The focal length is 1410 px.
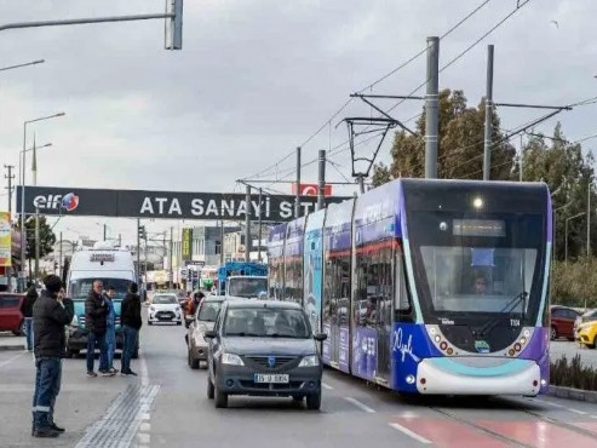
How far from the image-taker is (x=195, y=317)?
3132 centimetres

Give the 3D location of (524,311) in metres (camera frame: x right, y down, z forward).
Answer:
(3.43, 1.33, 21.28)

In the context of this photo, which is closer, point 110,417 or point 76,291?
point 110,417

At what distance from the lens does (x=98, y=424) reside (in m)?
18.0

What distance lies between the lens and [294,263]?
3538 cm

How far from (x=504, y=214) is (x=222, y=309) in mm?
4731

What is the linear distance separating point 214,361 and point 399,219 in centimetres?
358

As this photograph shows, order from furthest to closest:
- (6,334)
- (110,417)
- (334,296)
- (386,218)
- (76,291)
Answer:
(6,334), (76,291), (334,296), (386,218), (110,417)

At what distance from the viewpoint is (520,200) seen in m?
22.0

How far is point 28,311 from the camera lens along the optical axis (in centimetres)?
3843

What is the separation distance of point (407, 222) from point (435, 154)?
9.76 m

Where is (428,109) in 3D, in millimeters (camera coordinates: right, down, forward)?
(2851, -2518, 30893)

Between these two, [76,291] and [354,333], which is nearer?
[354,333]

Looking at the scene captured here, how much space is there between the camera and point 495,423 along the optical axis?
1896 centimetres

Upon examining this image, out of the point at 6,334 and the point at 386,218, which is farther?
the point at 6,334

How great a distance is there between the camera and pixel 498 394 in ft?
68.5

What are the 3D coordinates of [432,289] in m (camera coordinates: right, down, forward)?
(2.03, 1.00, 21.21)

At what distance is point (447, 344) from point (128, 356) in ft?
30.4

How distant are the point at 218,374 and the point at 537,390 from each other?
15.8 feet

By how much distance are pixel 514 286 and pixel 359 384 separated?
6473 mm

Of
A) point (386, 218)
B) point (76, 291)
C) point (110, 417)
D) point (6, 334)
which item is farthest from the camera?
point (6, 334)

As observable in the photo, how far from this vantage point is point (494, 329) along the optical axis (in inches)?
829

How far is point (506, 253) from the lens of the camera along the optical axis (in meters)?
21.6
